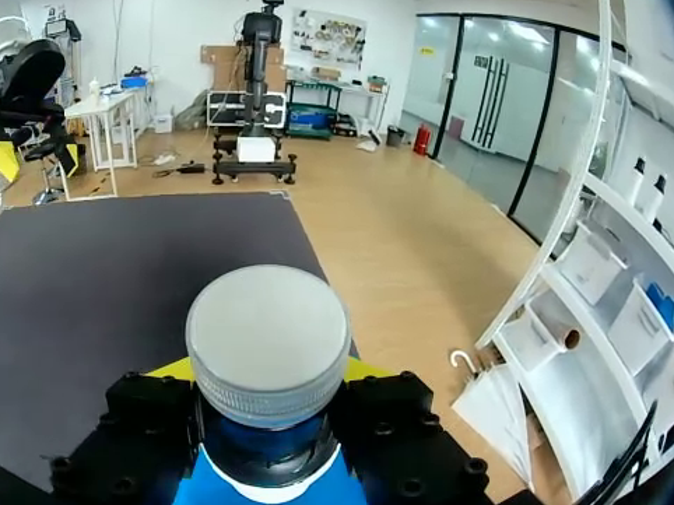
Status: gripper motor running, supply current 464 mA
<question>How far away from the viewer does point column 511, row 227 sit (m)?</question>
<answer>2.68 m from the camera.</answer>
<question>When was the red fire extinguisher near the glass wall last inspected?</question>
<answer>I can't tell from the photo when it was last inspected.</answer>
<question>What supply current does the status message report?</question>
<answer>464 mA</answer>
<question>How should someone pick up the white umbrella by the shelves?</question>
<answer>By its curved handle</answer>
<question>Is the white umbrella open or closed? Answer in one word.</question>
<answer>Closed</answer>
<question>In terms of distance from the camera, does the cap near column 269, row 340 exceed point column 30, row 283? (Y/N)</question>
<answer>N</answer>
